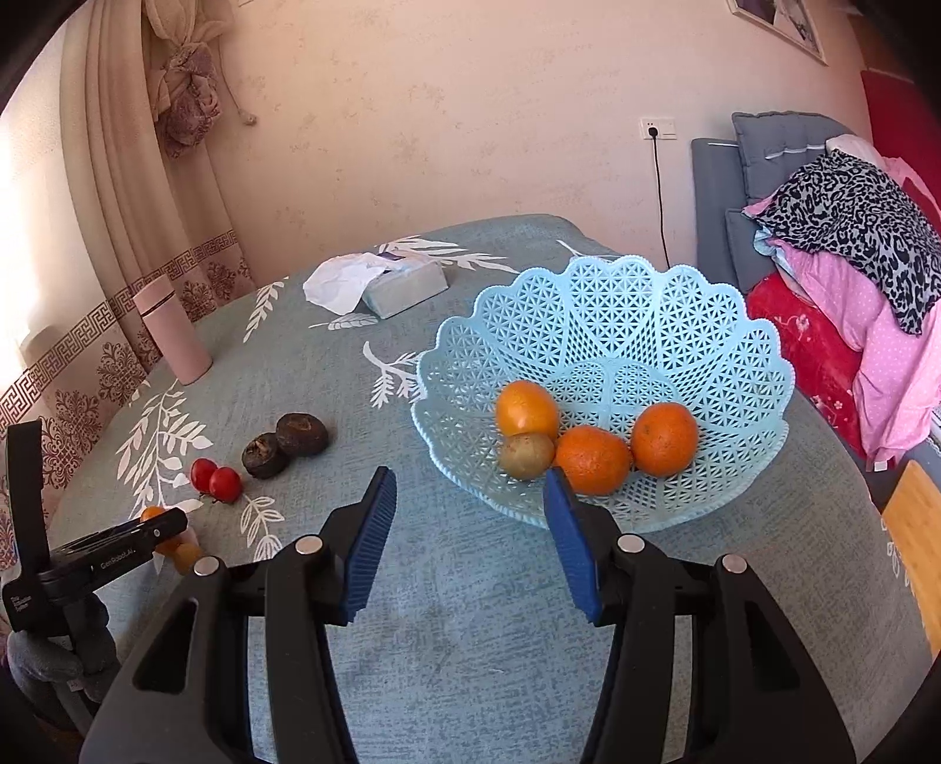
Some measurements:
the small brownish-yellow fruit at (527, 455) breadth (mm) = 27
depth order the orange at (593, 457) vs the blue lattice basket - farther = blue lattice basket
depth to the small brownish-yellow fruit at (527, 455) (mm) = 170
